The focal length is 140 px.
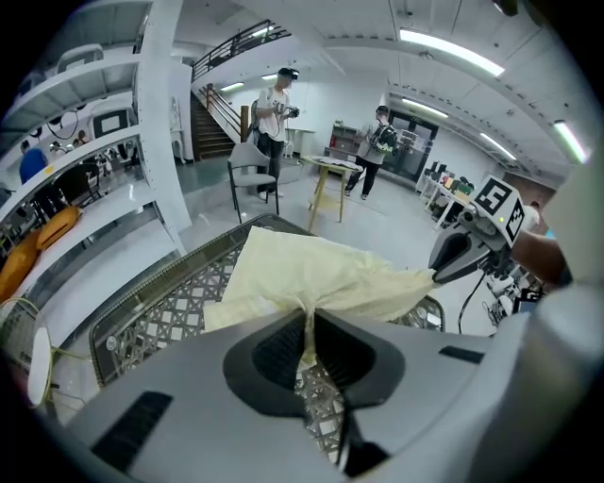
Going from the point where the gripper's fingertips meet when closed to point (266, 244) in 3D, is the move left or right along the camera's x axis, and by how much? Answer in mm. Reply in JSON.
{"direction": "left", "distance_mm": 108}

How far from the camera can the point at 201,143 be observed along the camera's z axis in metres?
2.69

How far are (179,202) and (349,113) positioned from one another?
12.804 ft

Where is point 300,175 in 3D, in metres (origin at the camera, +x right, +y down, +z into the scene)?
(-0.094, -1.426, 2.968)

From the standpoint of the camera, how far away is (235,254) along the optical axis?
33.8cm

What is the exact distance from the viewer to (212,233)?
131.3 centimetres

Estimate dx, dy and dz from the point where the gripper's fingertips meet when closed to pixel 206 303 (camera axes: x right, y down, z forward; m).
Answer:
(-0.200, 0.069, 0.123)

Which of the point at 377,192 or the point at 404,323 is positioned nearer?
the point at 404,323

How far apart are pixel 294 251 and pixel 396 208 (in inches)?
113.51

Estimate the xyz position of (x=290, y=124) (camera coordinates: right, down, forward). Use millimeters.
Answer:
(-406, -3240, 3291)

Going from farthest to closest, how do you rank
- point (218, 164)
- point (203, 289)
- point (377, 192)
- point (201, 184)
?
point (377, 192)
point (218, 164)
point (201, 184)
point (203, 289)

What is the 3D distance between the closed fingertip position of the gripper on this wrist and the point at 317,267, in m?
0.22

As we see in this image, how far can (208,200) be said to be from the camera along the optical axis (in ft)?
5.14

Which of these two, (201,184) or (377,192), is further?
(377,192)

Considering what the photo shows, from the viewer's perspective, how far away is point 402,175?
4.17 meters

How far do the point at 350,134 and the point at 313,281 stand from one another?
3757 millimetres

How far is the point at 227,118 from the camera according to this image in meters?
3.16

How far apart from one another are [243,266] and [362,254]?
0.30 m

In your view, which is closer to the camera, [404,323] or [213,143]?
[404,323]

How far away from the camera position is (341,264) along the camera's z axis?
1.102 feet

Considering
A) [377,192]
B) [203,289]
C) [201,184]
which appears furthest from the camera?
[377,192]

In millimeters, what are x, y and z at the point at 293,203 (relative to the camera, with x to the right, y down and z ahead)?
(-160, -555, 2061)

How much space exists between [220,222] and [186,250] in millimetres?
496

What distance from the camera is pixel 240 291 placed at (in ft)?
0.86

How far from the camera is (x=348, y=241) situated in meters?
1.54

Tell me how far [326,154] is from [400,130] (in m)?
3.05

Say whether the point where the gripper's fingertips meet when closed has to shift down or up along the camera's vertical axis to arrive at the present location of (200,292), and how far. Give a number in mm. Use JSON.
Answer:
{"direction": "down", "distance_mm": 54}
